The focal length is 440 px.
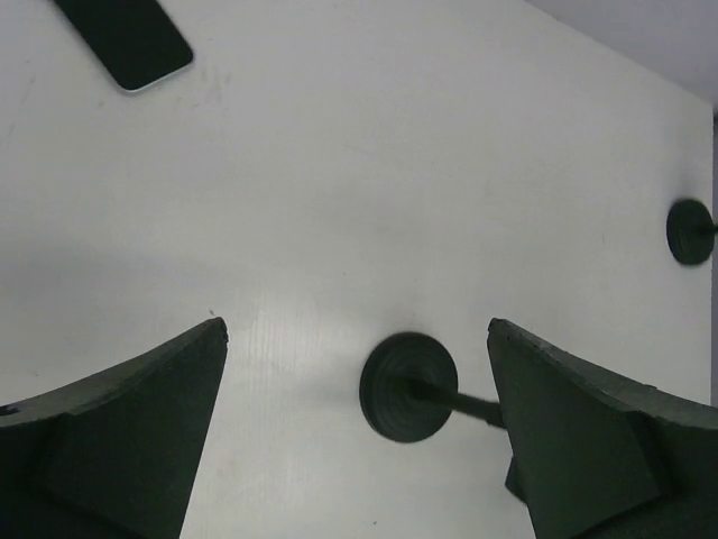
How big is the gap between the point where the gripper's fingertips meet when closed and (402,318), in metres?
0.31

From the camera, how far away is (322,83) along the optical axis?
1.412 ft

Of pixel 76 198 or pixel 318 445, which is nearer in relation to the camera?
pixel 76 198

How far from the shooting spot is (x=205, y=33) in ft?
1.25

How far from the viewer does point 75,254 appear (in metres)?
0.33

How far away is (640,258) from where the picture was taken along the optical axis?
650mm

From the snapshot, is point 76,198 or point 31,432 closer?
point 31,432

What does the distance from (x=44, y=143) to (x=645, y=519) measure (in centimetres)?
40.4

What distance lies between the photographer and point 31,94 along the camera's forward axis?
1.056ft

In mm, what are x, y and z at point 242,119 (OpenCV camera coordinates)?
(-106, -140, 392)

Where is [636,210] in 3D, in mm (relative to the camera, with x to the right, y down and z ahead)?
(412, -99, 652)

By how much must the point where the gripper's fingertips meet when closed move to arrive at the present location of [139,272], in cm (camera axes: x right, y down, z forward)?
(-17.5, -2.1, 19.9)

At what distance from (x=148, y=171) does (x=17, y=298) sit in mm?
132

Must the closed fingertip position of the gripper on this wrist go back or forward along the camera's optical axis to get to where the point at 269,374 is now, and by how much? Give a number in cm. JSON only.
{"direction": "forward", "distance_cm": 24.2}

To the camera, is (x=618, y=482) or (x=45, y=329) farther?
(x=45, y=329)

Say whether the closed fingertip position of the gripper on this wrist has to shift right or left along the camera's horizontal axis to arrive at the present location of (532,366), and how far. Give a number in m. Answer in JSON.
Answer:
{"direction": "right", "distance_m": 0.045}

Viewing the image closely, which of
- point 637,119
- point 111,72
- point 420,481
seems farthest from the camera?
point 637,119

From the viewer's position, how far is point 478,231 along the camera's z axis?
0.51 m

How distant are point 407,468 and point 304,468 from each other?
11.3 centimetres

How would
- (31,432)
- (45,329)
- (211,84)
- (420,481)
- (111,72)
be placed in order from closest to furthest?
(31,432) → (45,329) → (111,72) → (211,84) → (420,481)

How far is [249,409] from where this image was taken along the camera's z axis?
0.38m

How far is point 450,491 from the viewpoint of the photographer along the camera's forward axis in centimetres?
47.2

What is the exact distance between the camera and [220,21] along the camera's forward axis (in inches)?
15.25

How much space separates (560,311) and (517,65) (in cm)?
31.8

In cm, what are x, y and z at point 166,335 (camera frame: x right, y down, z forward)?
(-15.8, 4.7, 35.6)

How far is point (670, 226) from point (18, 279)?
2.702ft

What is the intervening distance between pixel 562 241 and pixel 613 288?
119 mm
